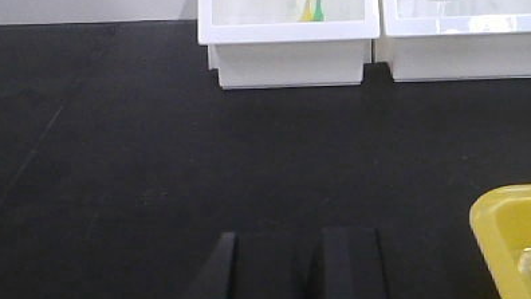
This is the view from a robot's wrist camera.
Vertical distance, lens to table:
252 millimetres
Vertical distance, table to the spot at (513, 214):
26 millimetres
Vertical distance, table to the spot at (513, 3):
52 millimetres
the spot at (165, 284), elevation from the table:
0 millimetres
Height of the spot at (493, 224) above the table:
32 millimetres
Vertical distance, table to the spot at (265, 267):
185 millimetres
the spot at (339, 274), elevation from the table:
188 millimetres
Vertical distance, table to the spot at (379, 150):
0 millimetres
